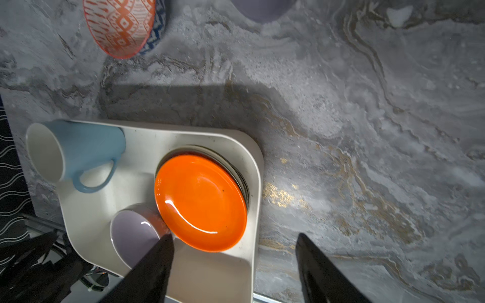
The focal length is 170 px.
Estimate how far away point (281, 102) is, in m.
0.228
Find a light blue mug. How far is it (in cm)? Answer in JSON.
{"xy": [69, 147], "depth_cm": 23.4}
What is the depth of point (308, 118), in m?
0.221
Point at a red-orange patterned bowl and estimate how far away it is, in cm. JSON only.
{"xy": [120, 20], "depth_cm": 25.8}
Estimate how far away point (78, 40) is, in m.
0.316
